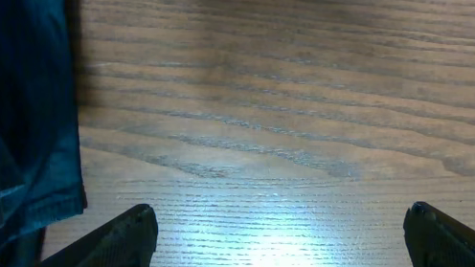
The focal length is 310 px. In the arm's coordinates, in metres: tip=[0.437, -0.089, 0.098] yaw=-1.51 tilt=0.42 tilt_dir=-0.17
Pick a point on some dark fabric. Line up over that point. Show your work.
Dark fabric: at (27, 176)
Spot straight below the gripper: (263, 154)
Offset right in the image ≈ -0.126 m
Offset up in the image ≈ -0.006 m
Image right, in the arm's axes = (cos(yaw), sin(yaw)) = (cos(-1.51), sin(-1.51)) = (0.061, -0.998)
Image up, in the arm's axes = (-sin(yaw), cos(yaw)) = (0.998, 0.061)
Move = offset right · image right + offset up · image up = -0.126 · (0.061, -0.998) + (-0.006) · (0.998, 0.061) = (-0.014, 0.125) m
Goal = tip + move = (0.437, -0.089) + (-0.014, 0.125) = (0.423, 0.036) m
Length of the move = √((-0.014)² + 0.125²) = 0.126 m
Lined up before the move (within 0.02 m)? 0.126 ≥ 0.02, so no
